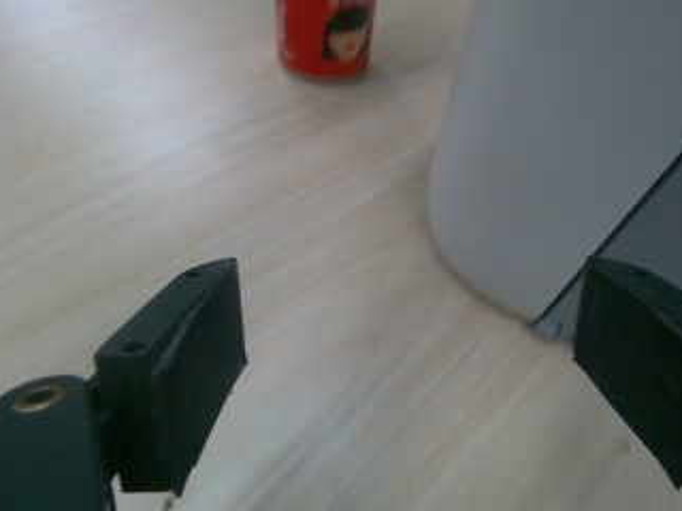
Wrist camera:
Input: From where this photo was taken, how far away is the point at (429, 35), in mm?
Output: About 316 mm.
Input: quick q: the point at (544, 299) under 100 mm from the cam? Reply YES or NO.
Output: NO.
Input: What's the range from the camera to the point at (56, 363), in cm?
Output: About 17.0 cm.
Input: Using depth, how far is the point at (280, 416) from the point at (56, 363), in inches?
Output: About 3.3 in.
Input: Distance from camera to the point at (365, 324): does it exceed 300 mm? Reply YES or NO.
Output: NO.
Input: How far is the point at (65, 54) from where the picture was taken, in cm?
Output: About 27.8 cm.
